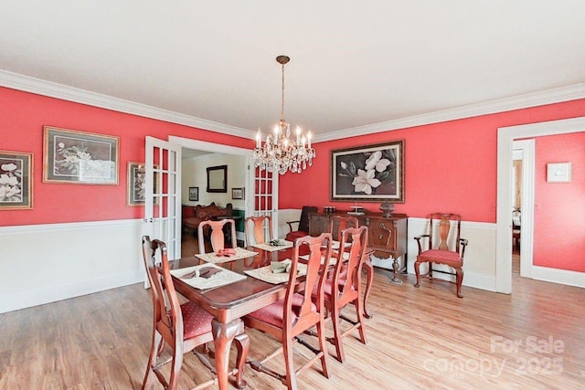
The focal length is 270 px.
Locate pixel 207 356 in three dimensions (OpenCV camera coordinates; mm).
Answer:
(-648, 1227, 2037)

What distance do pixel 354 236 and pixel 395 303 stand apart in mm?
1576

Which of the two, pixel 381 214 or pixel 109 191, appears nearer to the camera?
pixel 109 191

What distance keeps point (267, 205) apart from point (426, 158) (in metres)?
2.93

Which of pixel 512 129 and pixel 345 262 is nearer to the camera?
pixel 345 262

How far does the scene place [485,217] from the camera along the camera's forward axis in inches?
139

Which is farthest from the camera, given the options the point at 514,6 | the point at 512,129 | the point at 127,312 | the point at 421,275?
the point at 421,275

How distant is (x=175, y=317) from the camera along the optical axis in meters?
1.46

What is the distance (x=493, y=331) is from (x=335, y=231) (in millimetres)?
2297

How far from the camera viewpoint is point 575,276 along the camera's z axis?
366cm

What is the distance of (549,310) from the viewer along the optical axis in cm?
286

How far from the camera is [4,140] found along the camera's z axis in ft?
9.00

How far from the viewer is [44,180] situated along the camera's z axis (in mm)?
2959

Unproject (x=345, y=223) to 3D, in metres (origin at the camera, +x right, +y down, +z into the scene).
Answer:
(0.64, 0.34, 3.21)

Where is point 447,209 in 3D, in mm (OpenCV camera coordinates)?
(2219, 209, 3846)

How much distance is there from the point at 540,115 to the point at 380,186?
6.93ft

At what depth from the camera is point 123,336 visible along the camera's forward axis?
232cm

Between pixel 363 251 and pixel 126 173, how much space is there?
320 cm

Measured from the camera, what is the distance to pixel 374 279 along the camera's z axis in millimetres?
3906

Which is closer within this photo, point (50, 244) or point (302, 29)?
point (302, 29)

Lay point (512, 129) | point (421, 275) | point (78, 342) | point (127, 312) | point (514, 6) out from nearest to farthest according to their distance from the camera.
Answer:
point (514, 6) → point (78, 342) → point (127, 312) → point (512, 129) → point (421, 275)

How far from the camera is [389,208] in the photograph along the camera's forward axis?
4.05m

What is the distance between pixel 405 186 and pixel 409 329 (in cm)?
233
